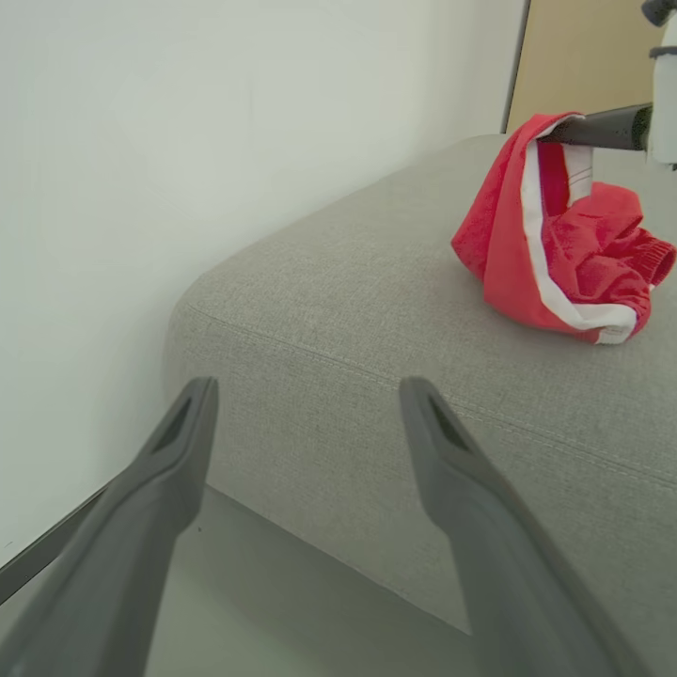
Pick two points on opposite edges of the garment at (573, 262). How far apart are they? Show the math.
Real size ≈ 15.2 cm
Edges: (493, 166), (633, 334)
Size in the image = √((633 − 493)² + (334 − 166)²) = 219 px
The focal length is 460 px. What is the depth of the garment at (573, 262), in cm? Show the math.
Distance from the camera = focal length × real size ÷ size in the image = 460 × 15.2 ÷ 219 = 31.9 cm
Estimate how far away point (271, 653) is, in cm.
46.9
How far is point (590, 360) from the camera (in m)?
0.32
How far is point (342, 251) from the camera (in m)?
0.47
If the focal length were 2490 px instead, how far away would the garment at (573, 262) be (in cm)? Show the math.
Distance from the camera = focal length × real size ÷ size in the image = 2490 × 15.2 ÷ 219 = 172.8 cm
